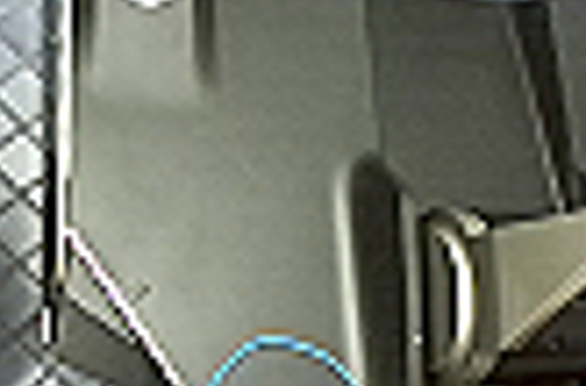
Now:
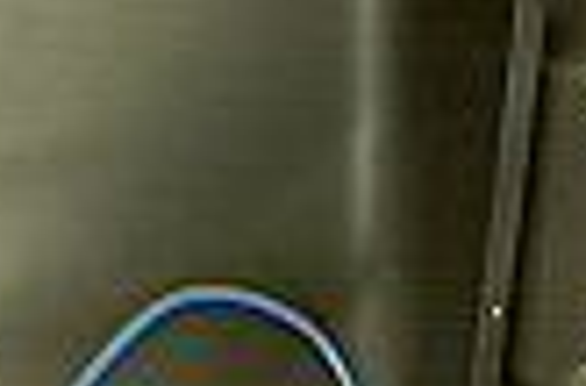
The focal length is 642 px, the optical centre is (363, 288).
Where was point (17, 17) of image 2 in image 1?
[198, 226]
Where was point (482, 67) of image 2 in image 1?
[391, 227]
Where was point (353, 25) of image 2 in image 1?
[335, 217]
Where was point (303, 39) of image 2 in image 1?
[313, 225]
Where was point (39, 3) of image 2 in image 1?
[205, 220]
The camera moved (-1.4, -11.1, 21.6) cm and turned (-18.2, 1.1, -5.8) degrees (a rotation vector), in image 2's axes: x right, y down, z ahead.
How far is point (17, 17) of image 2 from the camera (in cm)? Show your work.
Same point in image 1: (198, 226)
Lens distortion: small
Corrected for the turn = (198, 226) rotated by (18.2, -1.1, 5.8) degrees = (188, -14)
Parallax in x = 188 - 17 = 171 px
Pixels from centre = 188 - 363 = -175 px
Depth = (focal length · move right - pixels from centre · move ahead) / parallax = (642 · (-1.4) - (-175) · 21.6) / 171 = (-898.8 - (-3780)) / 171 = 2881.2 / 171 = 16.8 cm
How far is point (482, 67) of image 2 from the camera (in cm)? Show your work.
Same point in image 1: (391, 227)
Lens distortion: small
Corrected for the turn = (391, 227) rotated by (18.2, -1.1, 5.8) degrees = (398, 11)
Parallax in x = 398 - 482 = -84 px
Pixels from centre = 398 - 363 = 35 px
Depth = (focal length · move right - pixels from centre · move ahead) / parallax = (642 · (-1.4) - 35 · 21.6) / (-84) = (-898.8 - 756) / (-84) = -1654.8 / (-84) = 19.7 cm
